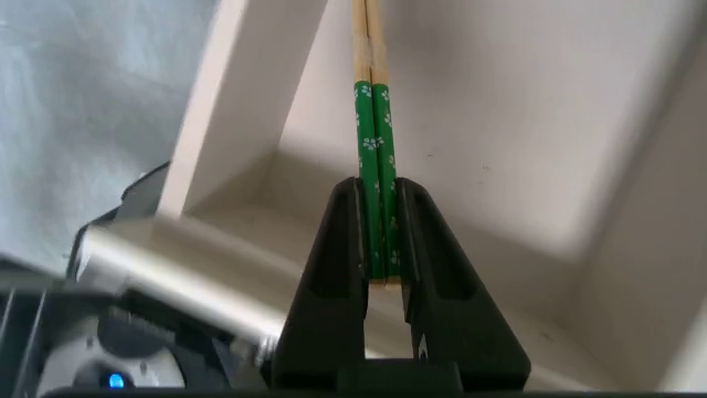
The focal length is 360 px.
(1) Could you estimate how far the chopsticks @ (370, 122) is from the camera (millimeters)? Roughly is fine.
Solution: 136 millimeters.
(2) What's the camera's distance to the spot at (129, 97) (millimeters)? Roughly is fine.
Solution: 797 millimeters.
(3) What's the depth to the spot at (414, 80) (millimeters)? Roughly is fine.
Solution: 360 millimeters.
